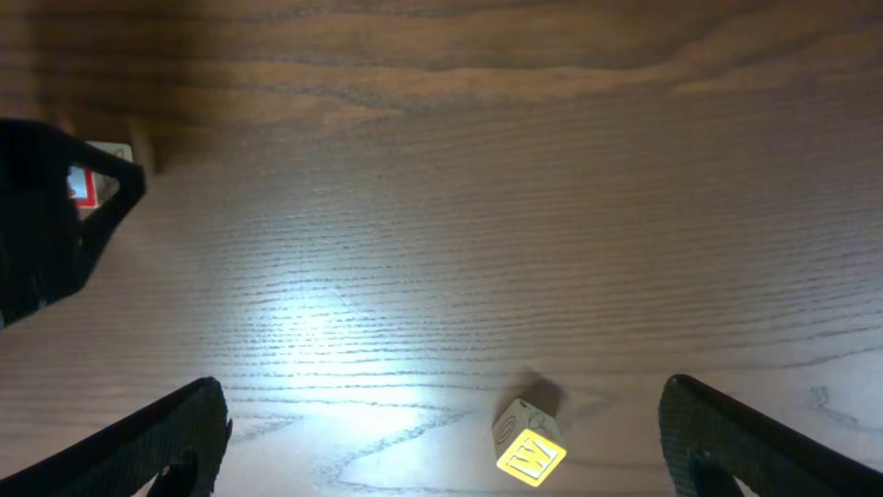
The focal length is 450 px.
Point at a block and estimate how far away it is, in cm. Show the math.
Position in the image: (529, 443)
Edges: (504, 470), (549, 416)
Size in pixels = √((549 - 504)² + (470 - 416)²) = 70 px
Actual size ≈ 4.2 cm
Depth = focal length · actual size / size in pixels = 450 · 4.2 / 70 = 27.0 cm
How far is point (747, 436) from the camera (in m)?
0.07
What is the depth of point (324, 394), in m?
0.28
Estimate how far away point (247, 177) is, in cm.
24.3
